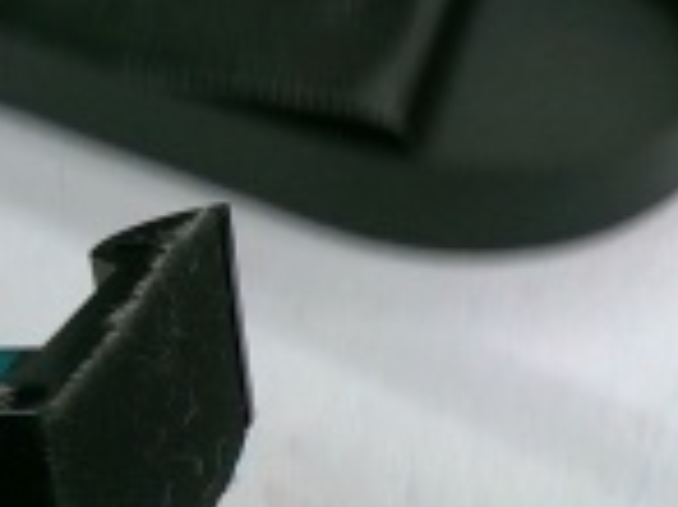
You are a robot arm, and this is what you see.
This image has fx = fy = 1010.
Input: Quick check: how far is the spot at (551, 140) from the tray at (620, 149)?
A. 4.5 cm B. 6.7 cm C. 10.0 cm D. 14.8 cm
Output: A
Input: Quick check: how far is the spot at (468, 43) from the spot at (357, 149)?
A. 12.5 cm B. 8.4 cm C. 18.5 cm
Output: B
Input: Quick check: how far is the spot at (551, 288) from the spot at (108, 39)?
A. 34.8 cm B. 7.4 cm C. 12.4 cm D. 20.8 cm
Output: C
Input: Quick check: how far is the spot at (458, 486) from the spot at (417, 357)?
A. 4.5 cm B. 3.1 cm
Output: B
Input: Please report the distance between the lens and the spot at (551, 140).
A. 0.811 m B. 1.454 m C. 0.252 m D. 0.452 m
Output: C
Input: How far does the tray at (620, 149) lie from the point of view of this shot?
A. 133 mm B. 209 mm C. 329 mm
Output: B
